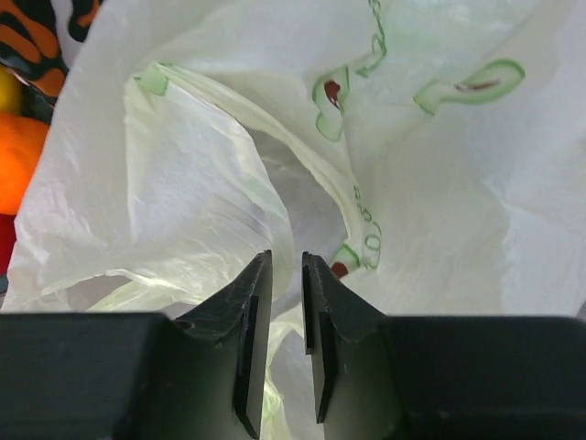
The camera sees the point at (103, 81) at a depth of 19 centimeters.
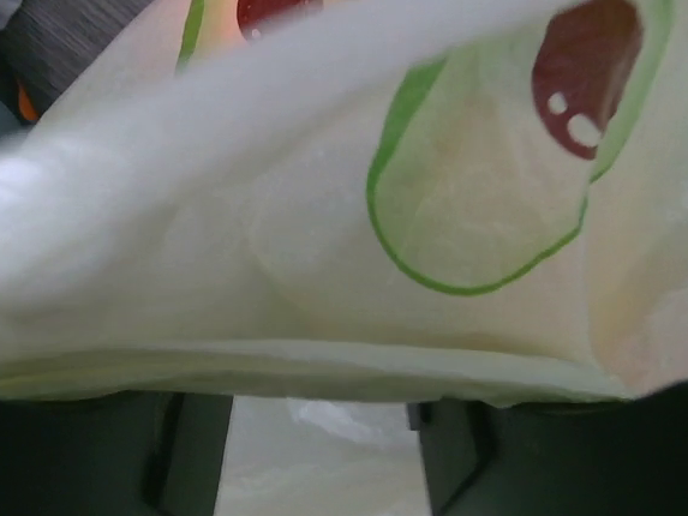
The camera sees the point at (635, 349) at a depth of 18 centimeters.
